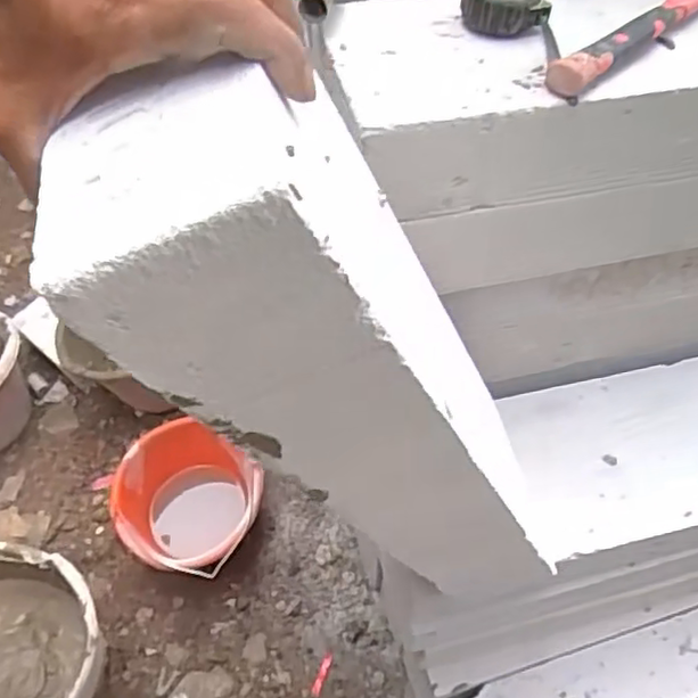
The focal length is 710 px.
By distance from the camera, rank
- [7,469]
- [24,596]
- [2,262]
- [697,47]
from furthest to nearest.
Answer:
[2,262], [7,469], [24,596], [697,47]

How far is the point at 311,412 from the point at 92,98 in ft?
0.533

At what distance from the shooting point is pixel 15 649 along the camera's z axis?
1.005m

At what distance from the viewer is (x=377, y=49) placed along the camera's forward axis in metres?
0.559

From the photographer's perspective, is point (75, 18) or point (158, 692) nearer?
point (75, 18)

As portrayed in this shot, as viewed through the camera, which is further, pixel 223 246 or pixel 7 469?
pixel 7 469

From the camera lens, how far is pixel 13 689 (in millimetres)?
982

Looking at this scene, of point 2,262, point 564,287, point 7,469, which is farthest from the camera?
point 2,262

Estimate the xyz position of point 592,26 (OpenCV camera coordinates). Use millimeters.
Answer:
(208, -275, 586)

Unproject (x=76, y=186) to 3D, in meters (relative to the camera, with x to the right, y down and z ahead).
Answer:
(-0.100, -0.060, 0.262)

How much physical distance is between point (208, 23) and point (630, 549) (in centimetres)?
66.8

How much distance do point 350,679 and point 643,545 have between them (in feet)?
1.749

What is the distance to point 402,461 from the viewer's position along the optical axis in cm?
40.3

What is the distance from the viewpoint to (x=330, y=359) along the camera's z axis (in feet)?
0.991

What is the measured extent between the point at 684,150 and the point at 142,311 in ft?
1.629

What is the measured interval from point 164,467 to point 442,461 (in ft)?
2.793

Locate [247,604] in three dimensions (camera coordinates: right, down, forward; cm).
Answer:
(-15.6, 39.4, 112.8)

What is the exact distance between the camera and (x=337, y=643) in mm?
1094

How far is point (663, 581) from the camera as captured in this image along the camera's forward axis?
847mm

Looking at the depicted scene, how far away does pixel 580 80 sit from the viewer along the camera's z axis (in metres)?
0.499

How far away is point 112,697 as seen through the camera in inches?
42.10

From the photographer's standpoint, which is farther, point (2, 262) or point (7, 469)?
point (2, 262)

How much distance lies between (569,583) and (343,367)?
0.575 metres
